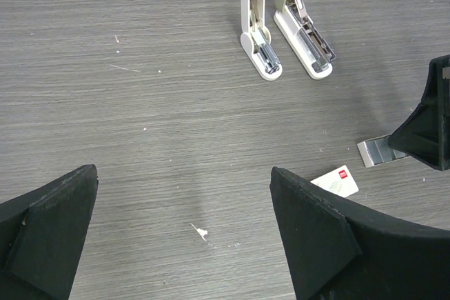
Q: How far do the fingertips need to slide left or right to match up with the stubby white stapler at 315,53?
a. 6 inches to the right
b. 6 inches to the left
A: a
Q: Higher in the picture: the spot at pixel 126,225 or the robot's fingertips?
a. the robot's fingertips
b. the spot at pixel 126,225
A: a
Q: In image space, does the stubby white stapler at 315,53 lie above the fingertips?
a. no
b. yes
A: b
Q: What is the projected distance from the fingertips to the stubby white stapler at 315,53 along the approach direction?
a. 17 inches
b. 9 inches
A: b
